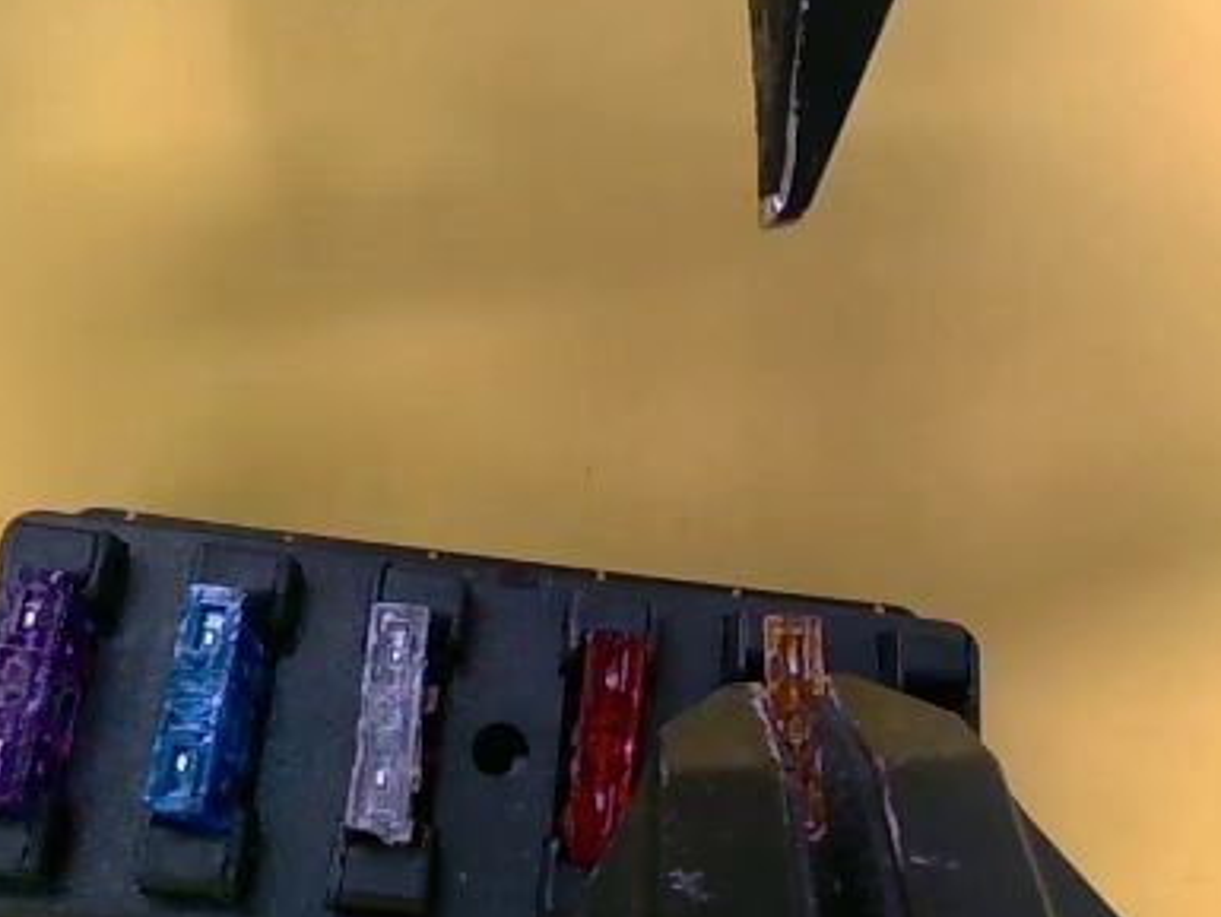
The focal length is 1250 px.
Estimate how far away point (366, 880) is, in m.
0.109
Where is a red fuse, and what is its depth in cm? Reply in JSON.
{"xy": [613, 652], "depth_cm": 11.9}
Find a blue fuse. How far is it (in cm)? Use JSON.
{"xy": [198, 775], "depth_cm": 10.7}
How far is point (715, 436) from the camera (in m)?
0.153
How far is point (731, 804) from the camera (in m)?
0.075
